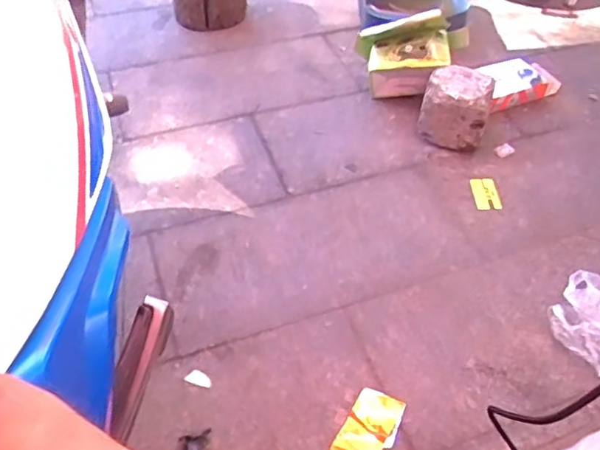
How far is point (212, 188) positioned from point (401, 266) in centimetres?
45.2

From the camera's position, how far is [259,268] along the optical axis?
117.2 cm

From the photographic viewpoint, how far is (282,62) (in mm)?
1705

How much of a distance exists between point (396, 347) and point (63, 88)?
2.536 feet

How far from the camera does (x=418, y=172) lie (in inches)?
54.78

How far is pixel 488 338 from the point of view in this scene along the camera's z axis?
3.486 feet

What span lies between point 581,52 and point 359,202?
107.0 centimetres

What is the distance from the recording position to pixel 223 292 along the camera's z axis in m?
1.134

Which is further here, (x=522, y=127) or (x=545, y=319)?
(x=522, y=127)

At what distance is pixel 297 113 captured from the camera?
4.936 ft

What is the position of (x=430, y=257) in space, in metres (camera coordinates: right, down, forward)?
(0.271, 0.068, 1.208)

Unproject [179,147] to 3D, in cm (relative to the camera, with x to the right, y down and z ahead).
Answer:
(-28.5, -18.3, 142.5)

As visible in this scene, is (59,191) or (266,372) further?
(266,372)

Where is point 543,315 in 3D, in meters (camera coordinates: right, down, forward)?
(0.458, 0.170, 1.083)

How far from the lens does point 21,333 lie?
0.388m

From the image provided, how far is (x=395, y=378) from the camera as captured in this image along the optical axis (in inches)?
39.53

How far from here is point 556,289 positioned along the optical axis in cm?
113.8

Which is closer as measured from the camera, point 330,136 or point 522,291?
point 522,291

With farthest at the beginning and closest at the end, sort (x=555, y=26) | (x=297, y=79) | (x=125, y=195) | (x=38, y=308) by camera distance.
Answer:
(x=555, y=26) → (x=297, y=79) → (x=125, y=195) → (x=38, y=308)

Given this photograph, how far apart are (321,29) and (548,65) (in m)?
0.712

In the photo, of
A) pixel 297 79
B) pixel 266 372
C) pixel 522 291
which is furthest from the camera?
pixel 297 79

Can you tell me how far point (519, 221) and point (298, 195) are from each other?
1.620ft

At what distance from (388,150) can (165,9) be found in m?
0.840
